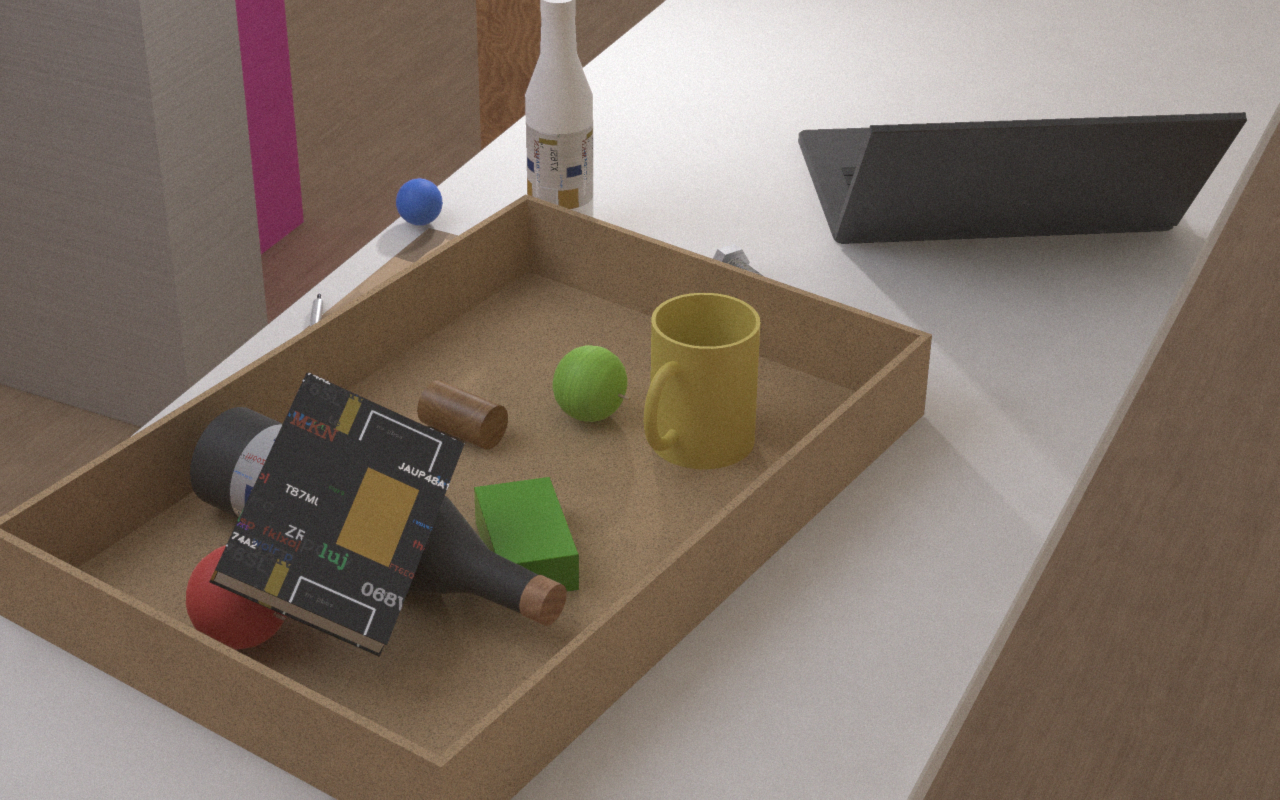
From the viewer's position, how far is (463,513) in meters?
1.564

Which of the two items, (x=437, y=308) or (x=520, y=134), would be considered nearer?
(x=437, y=308)

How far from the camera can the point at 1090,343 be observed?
1.783 m

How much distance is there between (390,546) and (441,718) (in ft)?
0.389

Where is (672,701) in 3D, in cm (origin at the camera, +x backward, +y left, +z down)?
(-139.8, -2.2, 20.0)

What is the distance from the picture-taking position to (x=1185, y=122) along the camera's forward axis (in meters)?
1.760

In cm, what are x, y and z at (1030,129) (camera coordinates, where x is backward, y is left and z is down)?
(-175.1, -32.4, -22.5)

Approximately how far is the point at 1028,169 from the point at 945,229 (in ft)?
0.400

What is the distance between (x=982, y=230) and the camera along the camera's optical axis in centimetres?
192.4

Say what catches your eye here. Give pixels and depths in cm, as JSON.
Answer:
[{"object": "block", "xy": [528, 528], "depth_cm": 149.6}, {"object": "laptop", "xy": [1014, 175], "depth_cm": 182.7}]

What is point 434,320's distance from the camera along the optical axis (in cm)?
177.2

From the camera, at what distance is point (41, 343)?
309.3 cm

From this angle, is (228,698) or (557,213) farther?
(557,213)

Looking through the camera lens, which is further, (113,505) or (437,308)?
(437,308)

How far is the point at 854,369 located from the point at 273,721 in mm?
598

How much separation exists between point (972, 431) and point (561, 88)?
1.550ft

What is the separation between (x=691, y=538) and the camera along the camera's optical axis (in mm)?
1421

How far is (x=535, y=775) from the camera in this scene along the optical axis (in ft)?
4.378
